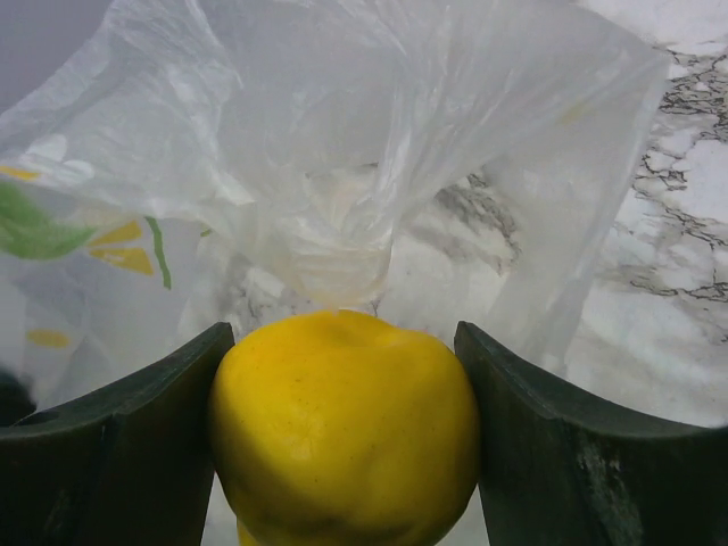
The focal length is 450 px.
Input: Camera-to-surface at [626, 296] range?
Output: 233 millimeters
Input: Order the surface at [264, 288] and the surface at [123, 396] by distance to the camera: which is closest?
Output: the surface at [123, 396]
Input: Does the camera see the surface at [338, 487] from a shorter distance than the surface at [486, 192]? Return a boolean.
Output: true
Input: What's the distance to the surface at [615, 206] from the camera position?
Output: 244 millimeters
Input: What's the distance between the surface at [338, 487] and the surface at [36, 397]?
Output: 90 millimeters
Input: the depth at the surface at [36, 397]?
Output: 119 millimeters
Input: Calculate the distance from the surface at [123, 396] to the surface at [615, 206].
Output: 250 millimeters
